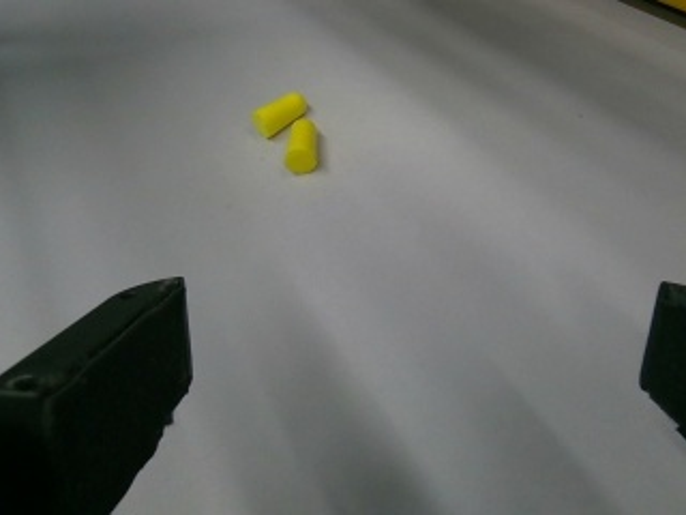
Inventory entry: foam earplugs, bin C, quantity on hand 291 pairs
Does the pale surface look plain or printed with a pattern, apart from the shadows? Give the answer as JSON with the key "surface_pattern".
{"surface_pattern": "plain"}
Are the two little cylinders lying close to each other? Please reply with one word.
Yes
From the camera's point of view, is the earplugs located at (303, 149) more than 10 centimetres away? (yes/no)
Yes
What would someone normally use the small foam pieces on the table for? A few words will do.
Protecting ears from noise
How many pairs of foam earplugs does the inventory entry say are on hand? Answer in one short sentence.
The entry lists 291 pairs on hand.
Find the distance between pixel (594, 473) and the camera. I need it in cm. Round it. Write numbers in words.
Eleven centimetres
